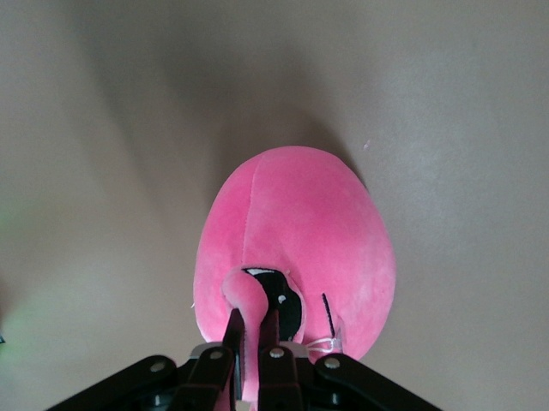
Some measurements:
<question>distance from camera to the toy at pixel (296, 231)? Use a full sentence.</question>
<answer>The distance from the camera to the toy at pixel (296, 231) is 18.2 cm.</answer>
<question>Tell me: the spot at pixel (358, 44) or the spot at pixel (68, 345), which is nearer the camera? Use a full sentence.</question>
<answer>Of the spot at pixel (68, 345) and the spot at pixel (358, 44), the one nearer the lens is the spot at pixel (358, 44).</answer>
<question>is the spot at pixel (460, 236) behind the spot at pixel (9, 156) depth-wise
(yes/no)</question>
<answer>no</answer>
